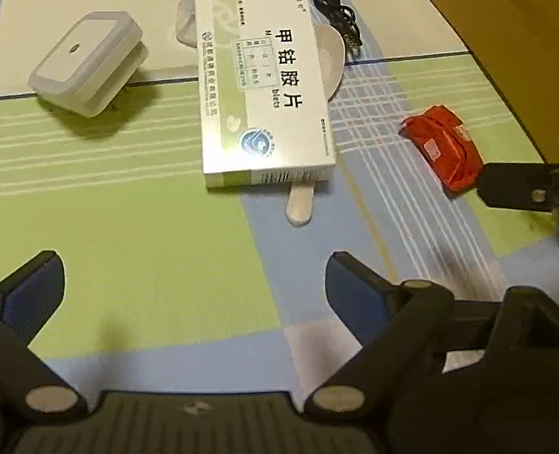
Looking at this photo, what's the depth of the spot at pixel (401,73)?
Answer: about 35.5 centimetres
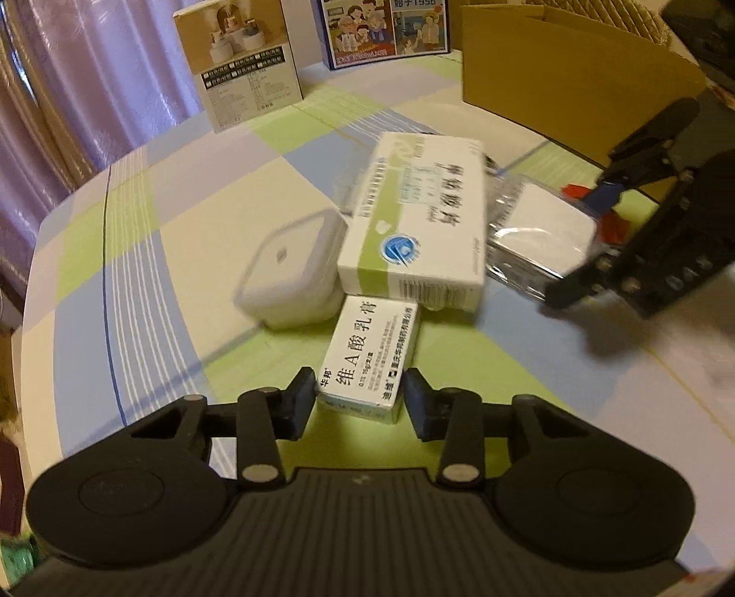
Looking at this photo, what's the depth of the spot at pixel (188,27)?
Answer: about 26.6 centimetres
